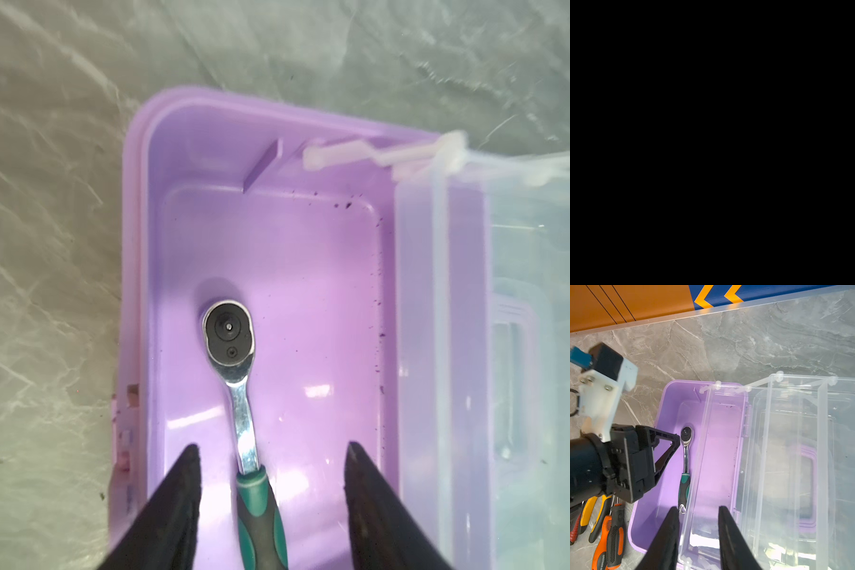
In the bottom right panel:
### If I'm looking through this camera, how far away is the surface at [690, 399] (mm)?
Depth: 354 mm.

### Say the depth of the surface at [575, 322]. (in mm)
Somewhere near 497 mm.

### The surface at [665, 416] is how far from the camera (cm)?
It's 30.8 cm away.

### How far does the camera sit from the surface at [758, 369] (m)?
Close to 0.357 m.

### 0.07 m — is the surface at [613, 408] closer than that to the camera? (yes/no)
No.

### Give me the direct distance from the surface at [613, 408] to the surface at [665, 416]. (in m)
It's about 0.153 m.

